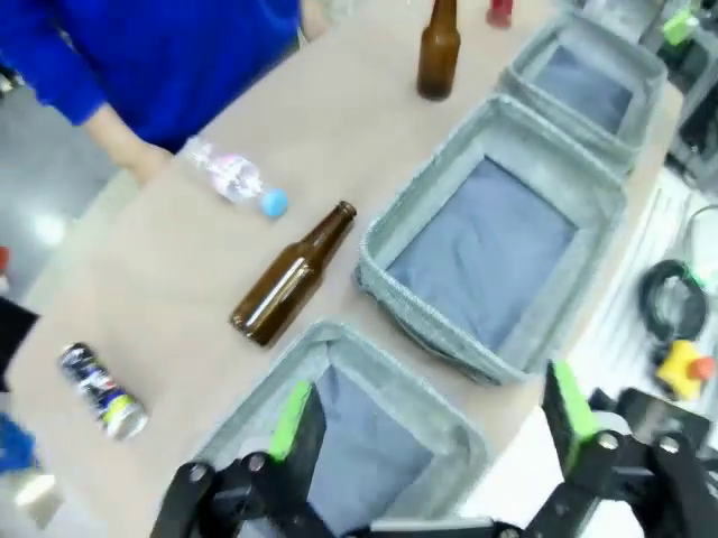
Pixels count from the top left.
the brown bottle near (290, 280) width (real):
0.05 metres
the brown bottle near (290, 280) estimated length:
0.19 metres
